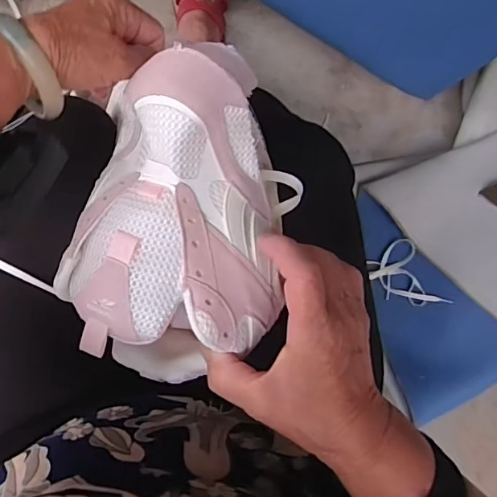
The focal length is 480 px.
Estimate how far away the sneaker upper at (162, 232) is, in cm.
30.5
